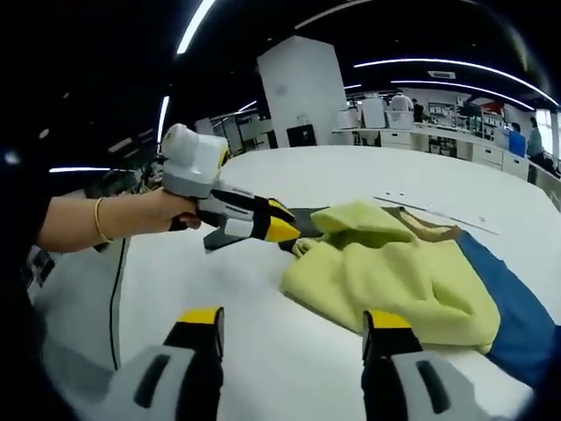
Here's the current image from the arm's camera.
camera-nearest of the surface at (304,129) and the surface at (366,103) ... The surface at (366,103).
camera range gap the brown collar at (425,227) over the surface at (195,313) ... 15.8 cm.
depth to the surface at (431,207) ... 29.4 cm.
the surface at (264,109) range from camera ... 296.2 cm.
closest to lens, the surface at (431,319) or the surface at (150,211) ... The surface at (431,319).
